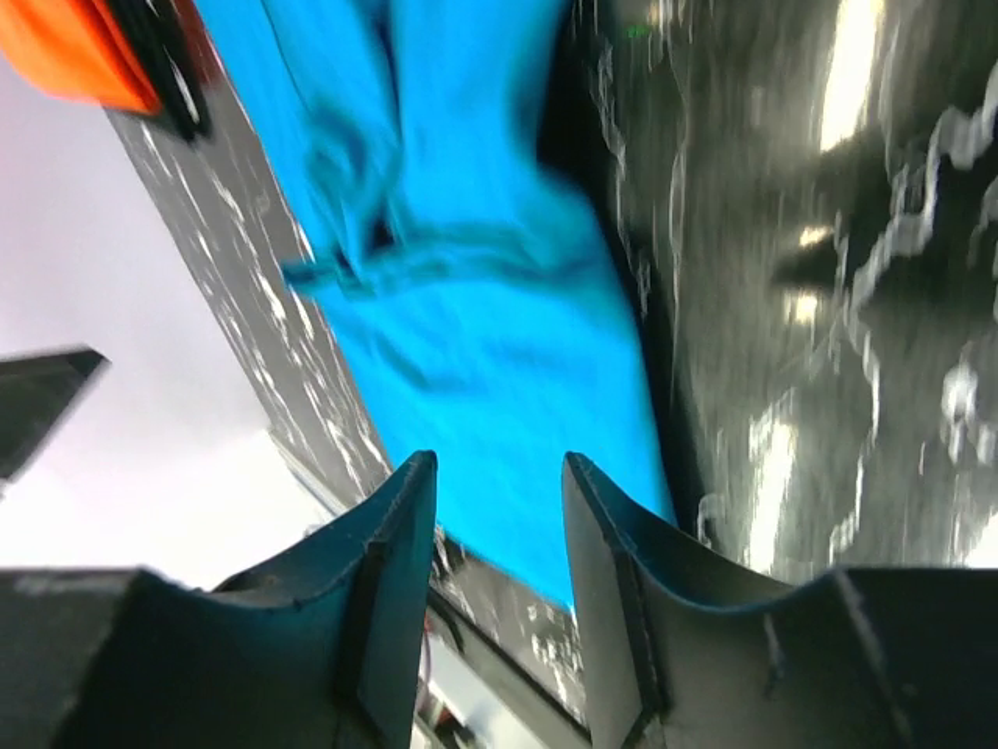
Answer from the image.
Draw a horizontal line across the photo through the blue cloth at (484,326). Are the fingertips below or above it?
below

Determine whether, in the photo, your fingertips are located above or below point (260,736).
above

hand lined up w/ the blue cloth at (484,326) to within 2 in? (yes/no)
yes

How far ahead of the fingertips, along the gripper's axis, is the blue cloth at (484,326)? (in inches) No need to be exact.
3 in

